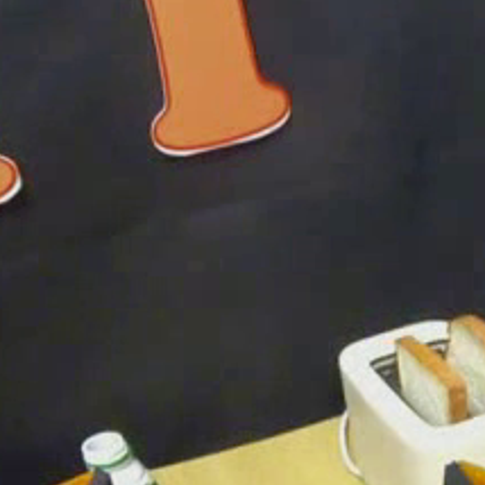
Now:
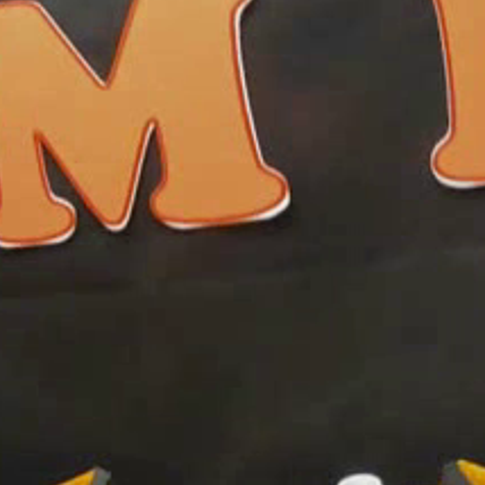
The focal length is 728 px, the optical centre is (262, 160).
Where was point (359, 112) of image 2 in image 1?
[78, 93]
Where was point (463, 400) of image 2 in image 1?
[212, 358]
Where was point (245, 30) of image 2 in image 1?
out of view
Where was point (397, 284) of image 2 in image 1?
[134, 256]
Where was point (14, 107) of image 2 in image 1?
out of view
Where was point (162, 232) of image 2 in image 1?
out of view
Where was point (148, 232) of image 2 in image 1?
out of view
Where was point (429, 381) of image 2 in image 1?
[184, 347]
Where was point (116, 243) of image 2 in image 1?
out of view
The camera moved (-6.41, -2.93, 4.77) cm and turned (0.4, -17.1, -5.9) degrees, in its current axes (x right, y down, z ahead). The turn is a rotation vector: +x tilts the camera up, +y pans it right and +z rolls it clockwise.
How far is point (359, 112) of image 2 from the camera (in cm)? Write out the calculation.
In image 1: (78, 93)
Lens distortion: too large to triangulate
Estimated depth: about 78.9 cm
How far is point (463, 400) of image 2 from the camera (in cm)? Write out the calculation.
In image 1: (212, 358)
Lens distortion: too large to triangulate
Estimated depth: about 82.3 cm
